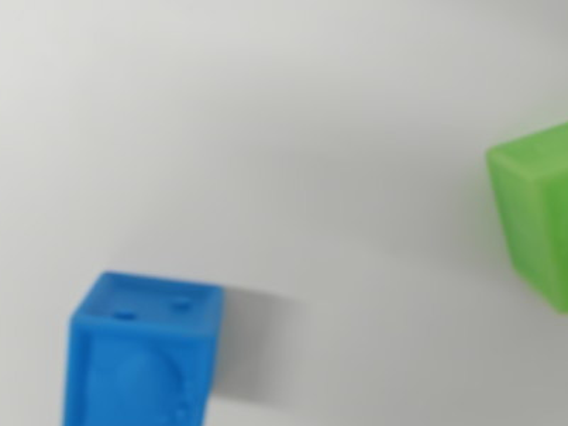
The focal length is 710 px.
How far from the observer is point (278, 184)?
303mm

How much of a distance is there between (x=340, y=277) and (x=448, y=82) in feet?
0.303

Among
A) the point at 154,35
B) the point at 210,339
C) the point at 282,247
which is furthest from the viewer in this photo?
the point at 282,247

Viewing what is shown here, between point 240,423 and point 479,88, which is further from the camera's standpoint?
point 240,423

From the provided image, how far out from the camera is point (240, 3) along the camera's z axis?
0.937 ft

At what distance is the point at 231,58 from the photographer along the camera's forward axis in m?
0.290

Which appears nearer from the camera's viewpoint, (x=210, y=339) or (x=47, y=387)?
(x=210, y=339)

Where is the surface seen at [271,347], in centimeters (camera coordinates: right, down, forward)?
(-0.6, 6.1, 32.0)

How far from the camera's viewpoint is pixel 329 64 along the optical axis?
0.292 m

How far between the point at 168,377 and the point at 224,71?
123 millimetres

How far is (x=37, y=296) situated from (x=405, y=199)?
166 mm

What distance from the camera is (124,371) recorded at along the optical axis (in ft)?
0.877

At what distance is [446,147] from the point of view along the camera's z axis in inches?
11.84

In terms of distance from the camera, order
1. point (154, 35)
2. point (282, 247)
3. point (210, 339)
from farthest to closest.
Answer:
point (282, 247), point (154, 35), point (210, 339)

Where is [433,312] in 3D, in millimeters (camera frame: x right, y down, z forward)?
(66, 44, 318)

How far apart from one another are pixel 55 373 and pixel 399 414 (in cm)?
16.0

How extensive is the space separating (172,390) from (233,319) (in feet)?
0.182

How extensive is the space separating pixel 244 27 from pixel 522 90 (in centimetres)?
11.4

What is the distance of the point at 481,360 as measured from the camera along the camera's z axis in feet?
1.061

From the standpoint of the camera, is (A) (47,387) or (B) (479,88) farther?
(A) (47,387)

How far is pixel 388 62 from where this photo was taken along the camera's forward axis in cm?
29.2

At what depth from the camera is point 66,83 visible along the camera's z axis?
0.291 meters

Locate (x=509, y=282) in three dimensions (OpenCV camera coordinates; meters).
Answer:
(0.098, 0.031, 0.315)
